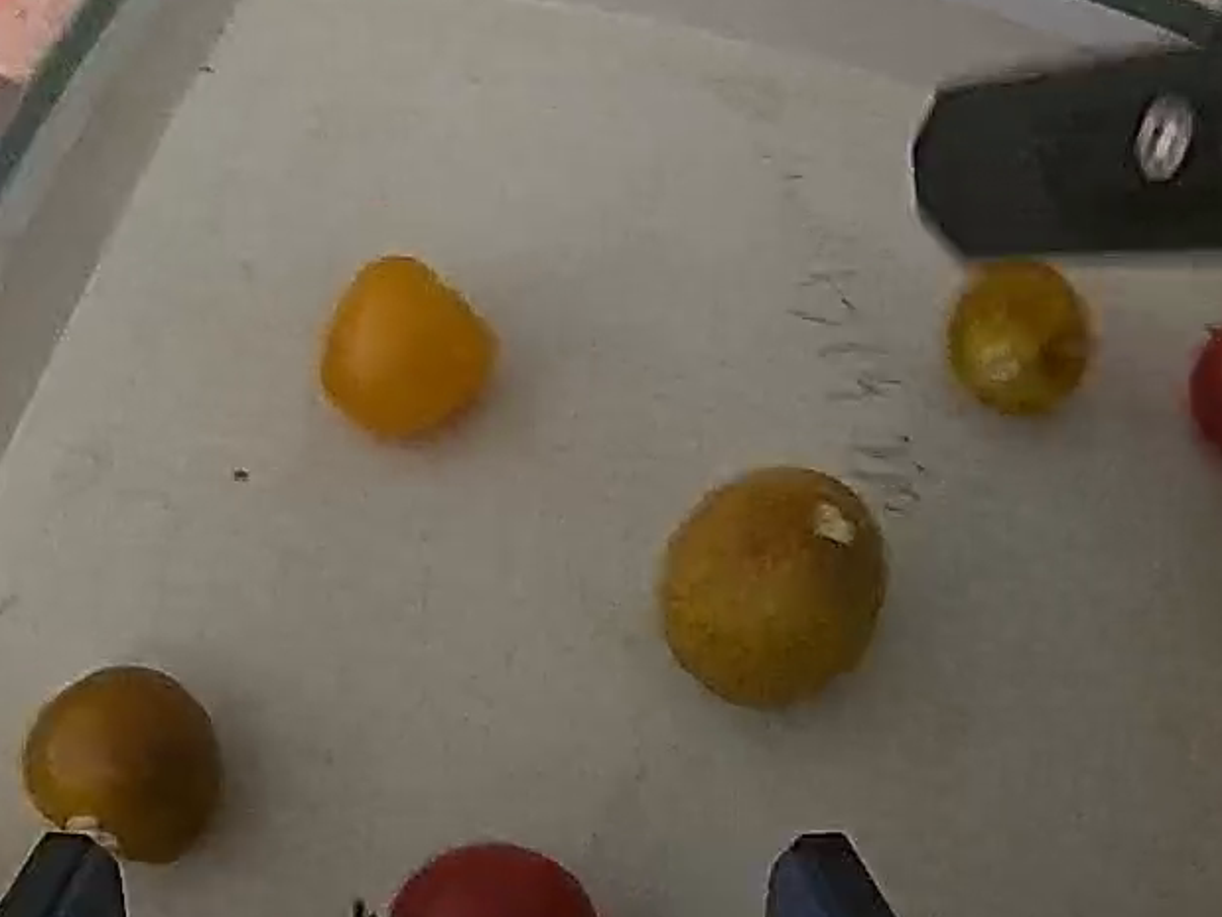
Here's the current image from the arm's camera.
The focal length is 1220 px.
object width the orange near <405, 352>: 2.1cm
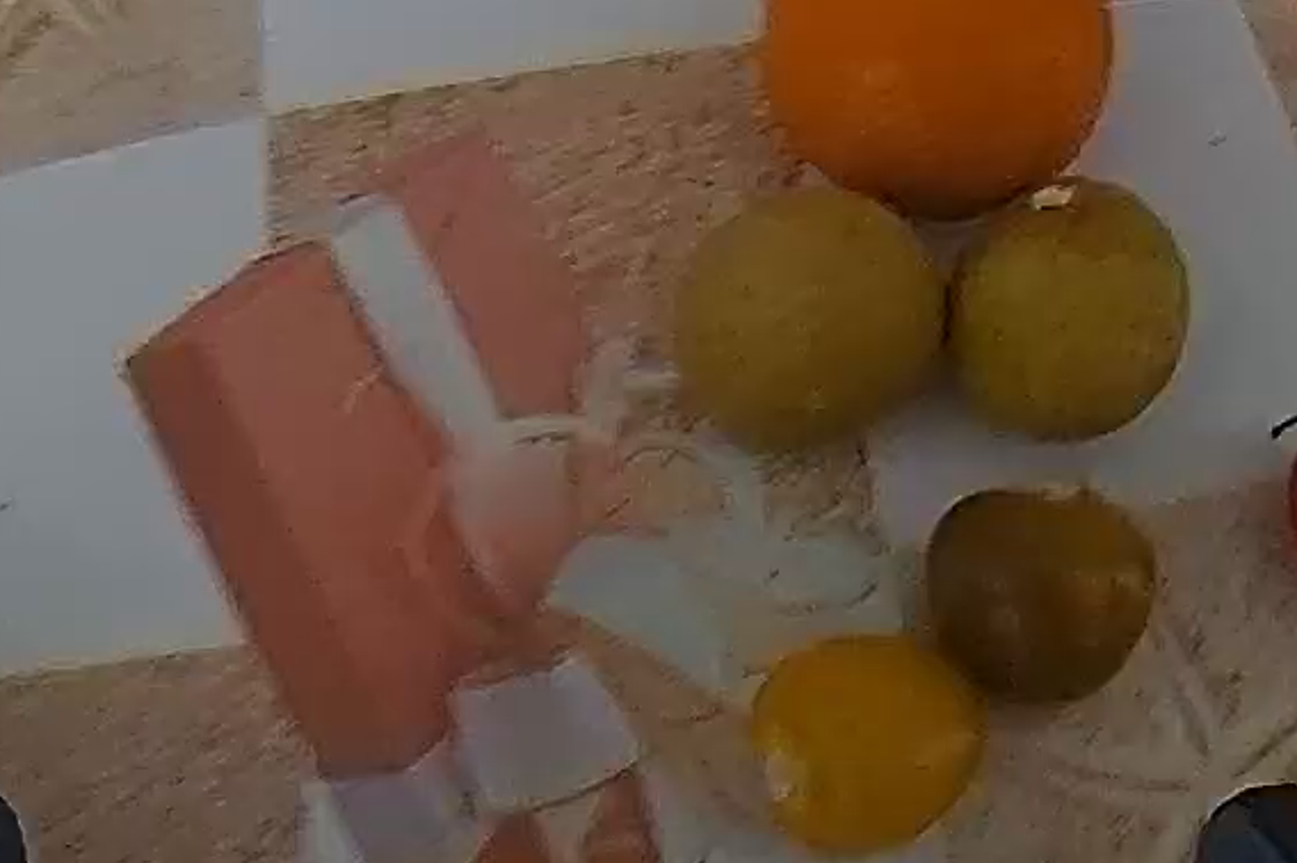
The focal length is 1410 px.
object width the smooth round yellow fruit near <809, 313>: 2.8cm
